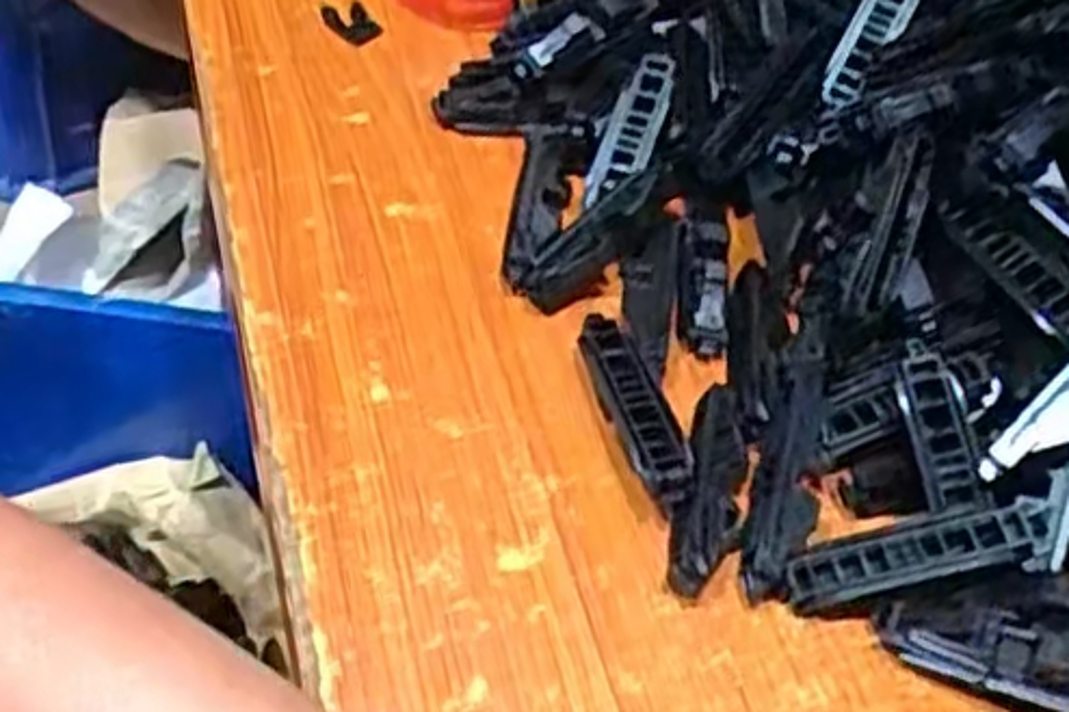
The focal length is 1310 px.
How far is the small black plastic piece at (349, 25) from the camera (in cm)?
59.3
